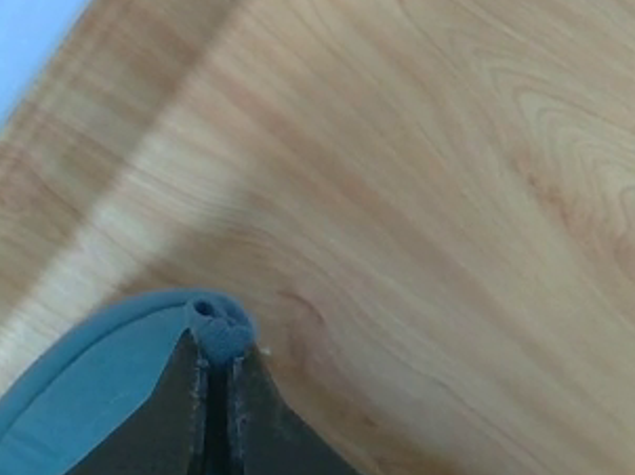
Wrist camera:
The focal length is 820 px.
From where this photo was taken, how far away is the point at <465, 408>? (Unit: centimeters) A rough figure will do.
24
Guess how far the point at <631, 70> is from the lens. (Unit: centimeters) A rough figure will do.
24
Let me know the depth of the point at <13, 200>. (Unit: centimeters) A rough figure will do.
22
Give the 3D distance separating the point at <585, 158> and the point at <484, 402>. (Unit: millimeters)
74
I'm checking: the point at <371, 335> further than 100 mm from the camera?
Yes
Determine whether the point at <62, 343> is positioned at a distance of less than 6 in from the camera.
No
